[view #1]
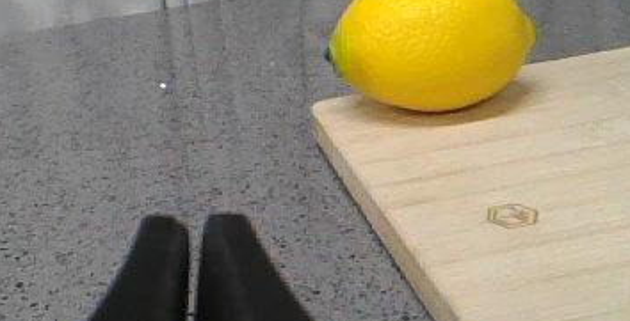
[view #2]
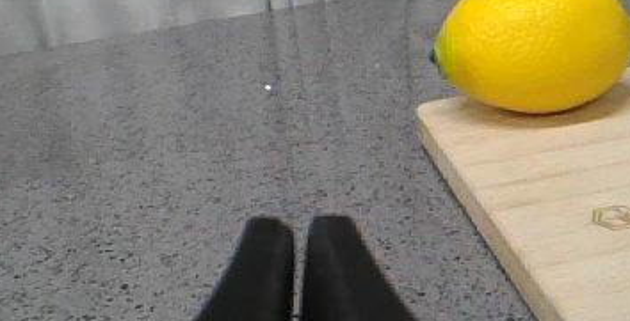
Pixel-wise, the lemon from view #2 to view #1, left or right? Left
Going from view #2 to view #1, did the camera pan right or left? Right
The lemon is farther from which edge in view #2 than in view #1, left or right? Left
